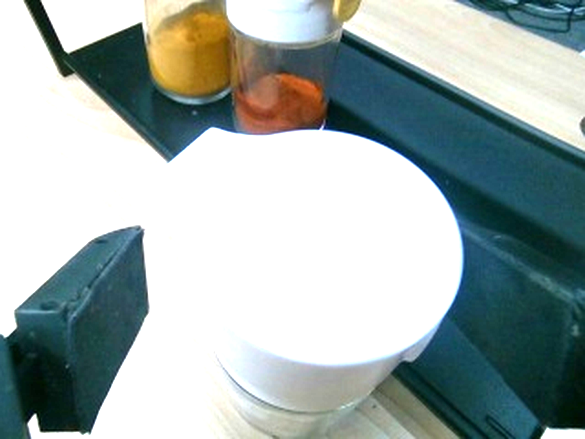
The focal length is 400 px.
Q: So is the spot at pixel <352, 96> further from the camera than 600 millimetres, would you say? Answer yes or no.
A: no
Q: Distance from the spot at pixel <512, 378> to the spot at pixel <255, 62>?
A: 175 millimetres
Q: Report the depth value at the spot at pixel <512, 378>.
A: 81 millimetres
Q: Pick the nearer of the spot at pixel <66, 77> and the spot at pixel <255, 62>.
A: the spot at pixel <255, 62>
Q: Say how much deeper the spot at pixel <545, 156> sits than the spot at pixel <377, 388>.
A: 80 millimetres
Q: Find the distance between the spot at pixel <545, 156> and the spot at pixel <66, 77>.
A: 364 millimetres
